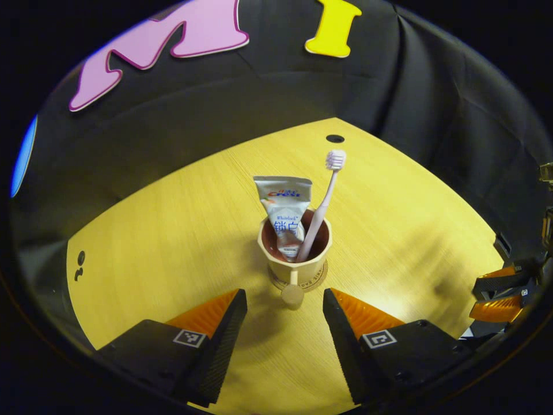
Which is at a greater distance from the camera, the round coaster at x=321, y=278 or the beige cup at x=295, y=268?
The round coaster
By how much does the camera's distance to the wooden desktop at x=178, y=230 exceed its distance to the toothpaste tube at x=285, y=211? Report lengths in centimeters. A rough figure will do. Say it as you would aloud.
Fifteen centimetres
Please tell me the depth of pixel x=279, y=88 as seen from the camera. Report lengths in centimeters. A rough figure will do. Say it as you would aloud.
Thirty-six centimetres
